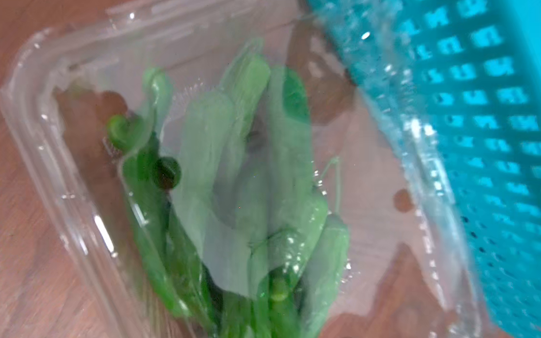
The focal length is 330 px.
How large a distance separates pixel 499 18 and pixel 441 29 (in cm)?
2.0

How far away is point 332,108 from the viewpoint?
0.600 feet

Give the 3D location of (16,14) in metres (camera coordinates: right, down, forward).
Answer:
(-0.101, -0.058, 0.116)

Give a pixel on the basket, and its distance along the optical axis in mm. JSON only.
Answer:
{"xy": [524, 118], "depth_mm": 124}

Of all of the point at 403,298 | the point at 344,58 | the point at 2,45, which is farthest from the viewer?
the point at 403,298

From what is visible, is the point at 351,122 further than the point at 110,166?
Yes

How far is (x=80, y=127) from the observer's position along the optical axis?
12.8cm

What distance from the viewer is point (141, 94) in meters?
0.139

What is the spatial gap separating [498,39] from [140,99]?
133mm

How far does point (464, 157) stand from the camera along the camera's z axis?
0.535ft

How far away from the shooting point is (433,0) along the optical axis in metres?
0.121

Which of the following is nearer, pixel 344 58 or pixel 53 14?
pixel 53 14

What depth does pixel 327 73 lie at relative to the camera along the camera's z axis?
181 millimetres

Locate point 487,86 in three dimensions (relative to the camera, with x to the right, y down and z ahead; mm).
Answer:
(77, -28, 127)

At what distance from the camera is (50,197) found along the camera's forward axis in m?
0.125

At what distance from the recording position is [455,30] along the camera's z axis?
4.79 inches

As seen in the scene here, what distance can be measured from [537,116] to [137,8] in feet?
0.512

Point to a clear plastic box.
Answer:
(31, 104)
